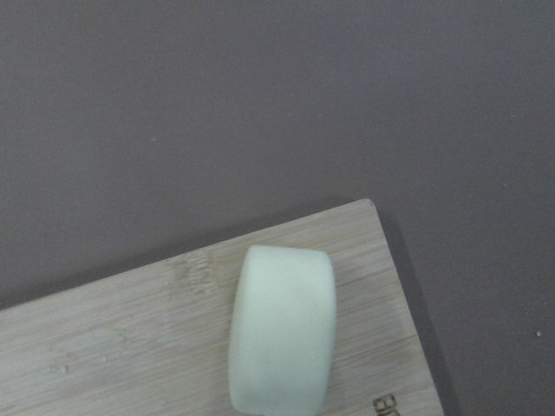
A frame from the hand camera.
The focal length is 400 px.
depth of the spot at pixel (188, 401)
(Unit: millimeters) 172 millimeters.
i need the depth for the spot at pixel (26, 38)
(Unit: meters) 0.202 meters.
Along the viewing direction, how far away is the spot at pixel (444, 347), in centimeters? 20.0 centimeters.
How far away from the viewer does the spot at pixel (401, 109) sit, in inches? 8.3 inches.
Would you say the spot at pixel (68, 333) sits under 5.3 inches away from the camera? Nope.
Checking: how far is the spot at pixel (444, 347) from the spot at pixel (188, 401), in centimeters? 12.4 centimeters.
